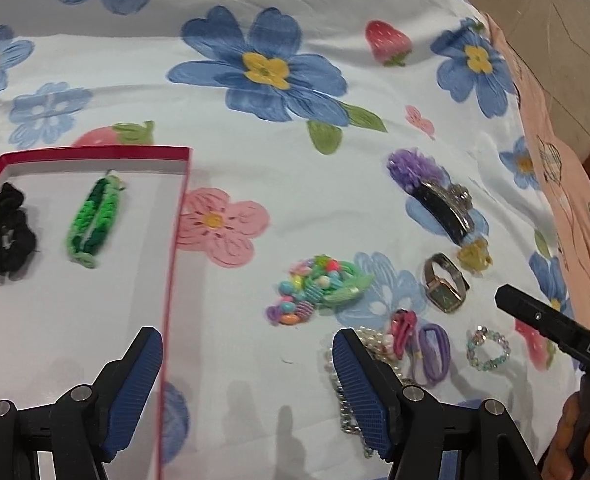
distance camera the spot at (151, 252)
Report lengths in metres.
0.207
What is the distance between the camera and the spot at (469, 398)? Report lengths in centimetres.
21.2
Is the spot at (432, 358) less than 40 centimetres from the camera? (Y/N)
Y
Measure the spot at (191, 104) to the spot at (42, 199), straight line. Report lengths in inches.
7.8
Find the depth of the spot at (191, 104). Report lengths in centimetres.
31.5
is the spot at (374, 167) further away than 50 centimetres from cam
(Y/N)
N
